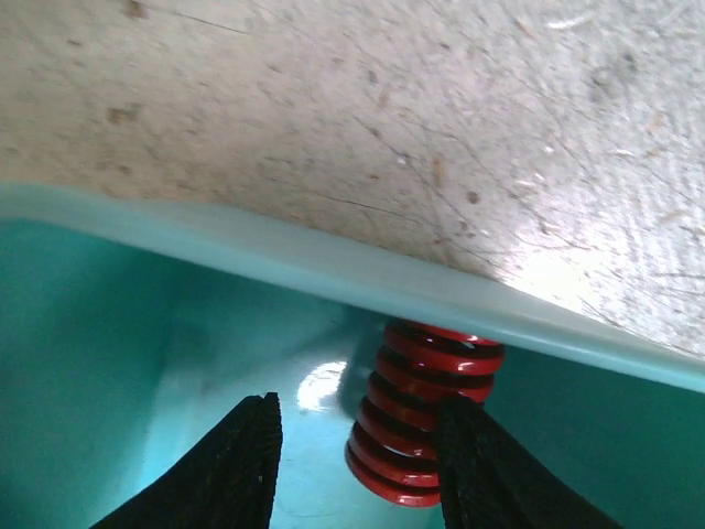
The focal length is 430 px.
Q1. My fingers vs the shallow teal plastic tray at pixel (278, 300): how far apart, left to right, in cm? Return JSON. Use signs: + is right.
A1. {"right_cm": -2.3}

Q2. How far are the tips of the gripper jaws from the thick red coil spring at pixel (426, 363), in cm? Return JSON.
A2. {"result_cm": 1.9}

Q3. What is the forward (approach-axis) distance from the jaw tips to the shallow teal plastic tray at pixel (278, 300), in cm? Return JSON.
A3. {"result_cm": 3.0}

